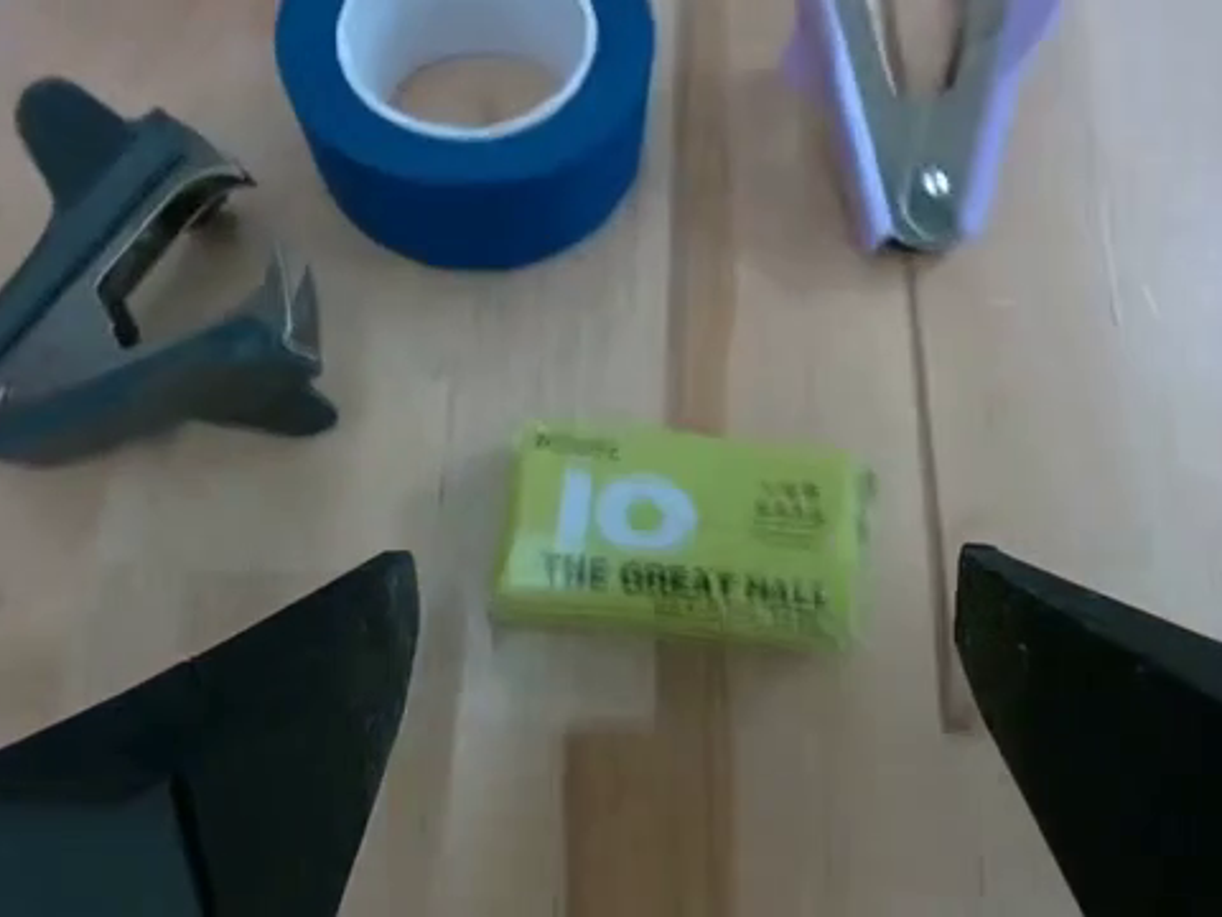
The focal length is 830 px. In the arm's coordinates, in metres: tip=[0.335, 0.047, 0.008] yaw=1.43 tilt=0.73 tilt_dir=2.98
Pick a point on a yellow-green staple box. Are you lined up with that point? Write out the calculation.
Yellow-green staple box: at (683, 538)
Where the gripper would land if lowered vertically: (699, 607)
Error right in the picture ≈ -0.002 m
Error up in the picture ≈ 0.009 m
Picture right, in the arm's axes = (cos(yaw), sin(yaw)) = (cos(1.43), sin(1.43)) = (0.140, 0.990)
Picture up, in the arm's axes = (-sin(yaw), cos(yaw)) = (-0.990, 0.140)
Move = error right × picture right + error up × picture up = -0.002 × (0.140, 0.990) + 0.009 × (-0.990, 0.140) = (-0.009, -0.001) m
Target = tip + move = (0.335, 0.047) + (-0.009, -0.001) = (0.326, 0.046) m
Length of the move = √((-0.009)² + (-0.001)²) = 0.009 m
Lined up (within 0.02 m)? 0.009 < 0.02, so yes
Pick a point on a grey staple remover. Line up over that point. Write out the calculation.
Grey staple remover: at (59, 319)
Where the gripper would land if lowered vertically: (699, 607)
Error right in the picture ≈ -0.090 m
Error up in the picture ≈ 0.037 m
Picture right, in the arm's axes = (cos(yaw), sin(yaw)) = (cos(1.43), sin(1.43)) = (0.140, 0.990)
Picture up, in the arm's axes = (-sin(yaw), cos(yaw)) = (-0.990, 0.140)
Move = error right × picture right + error up × picture up = -0.090 × (0.140, 0.990) + 0.037 × (-0.990, 0.140) = (-0.049, -0.084) m
Target = tip + move = (0.335, 0.047) + (-0.049, -0.084) = (0.286, -0.037) m
Length of the move = √((-0.049)² + (-0.084)²) = 0.097 m
Lined up to begin with (within 0.02 m)? 0.097 ≥ 0.02, so no
